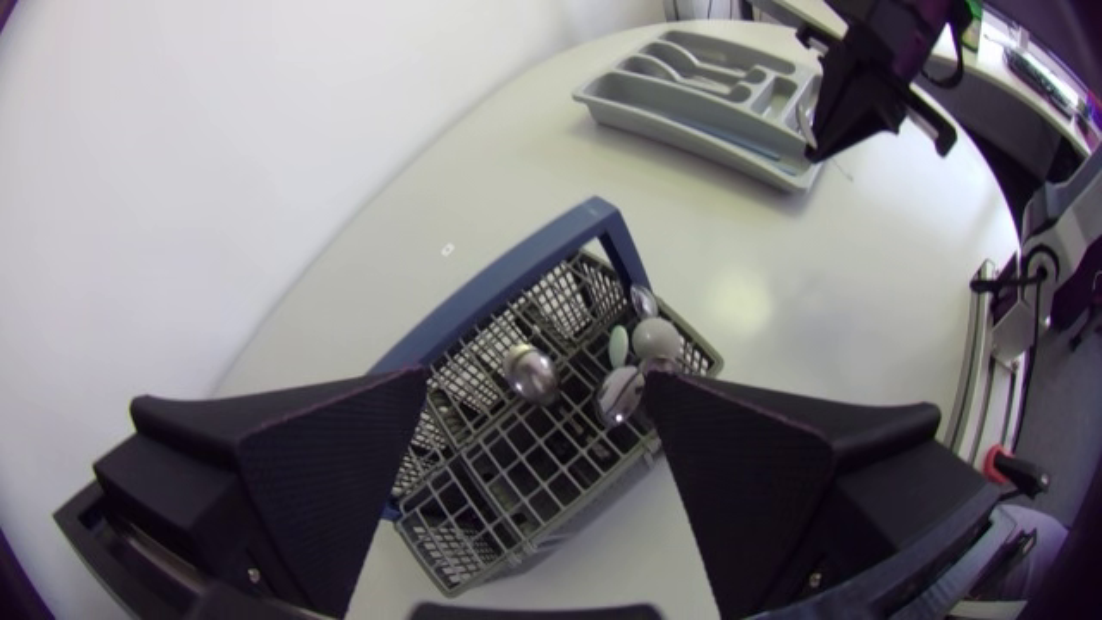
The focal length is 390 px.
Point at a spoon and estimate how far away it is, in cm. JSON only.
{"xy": [529, 371], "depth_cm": 21.7}
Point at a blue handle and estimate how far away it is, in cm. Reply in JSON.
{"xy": [591, 221], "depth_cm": 17.2}
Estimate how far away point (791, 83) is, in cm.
42.8
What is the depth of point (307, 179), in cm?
58.3
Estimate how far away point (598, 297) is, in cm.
25.2
